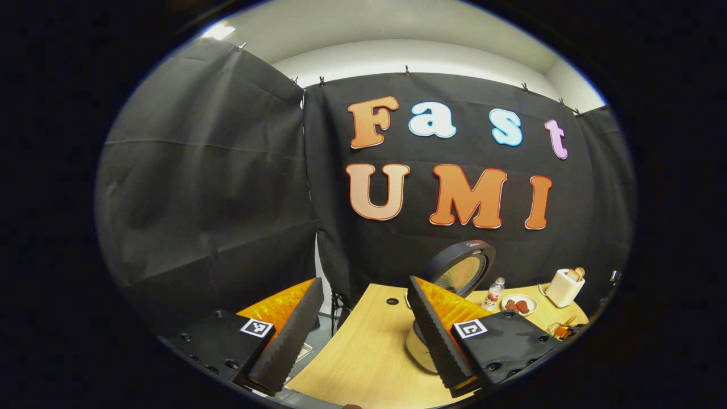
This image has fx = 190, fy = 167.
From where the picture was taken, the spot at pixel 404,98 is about 78.2 cm away.
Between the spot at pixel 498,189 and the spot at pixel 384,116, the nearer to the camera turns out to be the spot at pixel 498,189.
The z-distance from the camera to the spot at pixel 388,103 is 81.0 cm.
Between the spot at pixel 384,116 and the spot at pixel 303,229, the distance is 79.4 cm.
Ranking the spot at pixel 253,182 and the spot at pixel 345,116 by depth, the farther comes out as the spot at pixel 345,116.
